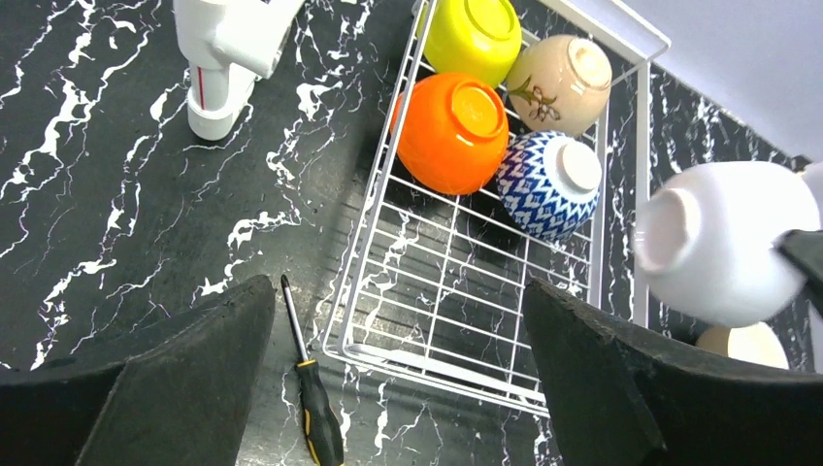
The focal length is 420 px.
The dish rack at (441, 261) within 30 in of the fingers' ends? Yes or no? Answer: yes
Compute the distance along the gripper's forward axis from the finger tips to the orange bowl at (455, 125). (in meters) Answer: 0.21
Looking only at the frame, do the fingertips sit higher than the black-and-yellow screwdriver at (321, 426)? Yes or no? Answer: yes
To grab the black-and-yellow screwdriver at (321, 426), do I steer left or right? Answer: left
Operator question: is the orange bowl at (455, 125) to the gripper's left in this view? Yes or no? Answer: no
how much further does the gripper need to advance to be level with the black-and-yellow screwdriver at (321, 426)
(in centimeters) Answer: 1
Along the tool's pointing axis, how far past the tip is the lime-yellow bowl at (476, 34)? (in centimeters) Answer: 31
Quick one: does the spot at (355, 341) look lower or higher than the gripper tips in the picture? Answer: lower
